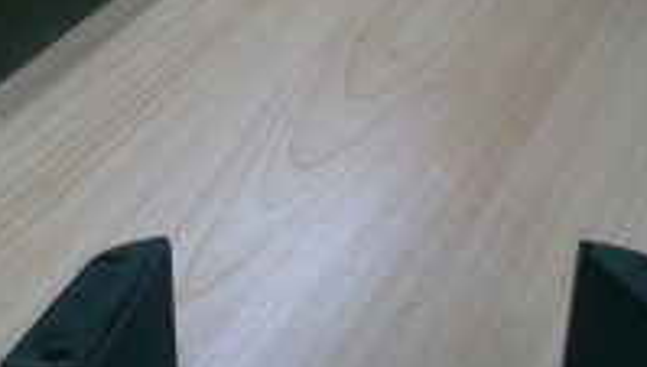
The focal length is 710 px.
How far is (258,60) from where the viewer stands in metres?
0.211

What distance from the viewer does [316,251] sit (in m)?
0.163

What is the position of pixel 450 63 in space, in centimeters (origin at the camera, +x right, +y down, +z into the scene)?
(3.6, -3.4, 20.6)

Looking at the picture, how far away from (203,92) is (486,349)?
0.351 feet

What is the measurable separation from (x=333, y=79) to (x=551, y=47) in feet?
0.209

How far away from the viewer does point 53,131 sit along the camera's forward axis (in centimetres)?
19.3

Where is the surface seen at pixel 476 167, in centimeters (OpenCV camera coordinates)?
(3.8, -0.4, 17.9)

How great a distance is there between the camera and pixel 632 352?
0.275 ft

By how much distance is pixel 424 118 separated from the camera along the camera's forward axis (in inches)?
7.53

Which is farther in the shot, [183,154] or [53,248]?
[183,154]

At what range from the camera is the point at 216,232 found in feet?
0.549

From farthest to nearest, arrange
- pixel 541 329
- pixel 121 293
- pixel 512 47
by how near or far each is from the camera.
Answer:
1. pixel 512 47
2. pixel 541 329
3. pixel 121 293

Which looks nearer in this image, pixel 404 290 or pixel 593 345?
pixel 593 345

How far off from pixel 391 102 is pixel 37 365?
143mm

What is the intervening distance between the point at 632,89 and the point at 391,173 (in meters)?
0.073

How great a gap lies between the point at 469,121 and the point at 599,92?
3.8cm

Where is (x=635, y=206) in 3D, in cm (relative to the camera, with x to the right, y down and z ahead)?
(7.4, 0.6, 16.9)

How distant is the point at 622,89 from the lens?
0.196 m

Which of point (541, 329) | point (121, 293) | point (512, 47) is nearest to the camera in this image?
point (121, 293)

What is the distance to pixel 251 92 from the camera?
201 mm

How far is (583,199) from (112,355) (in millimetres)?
129

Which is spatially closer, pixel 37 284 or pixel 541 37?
pixel 37 284

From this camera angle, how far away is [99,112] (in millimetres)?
198
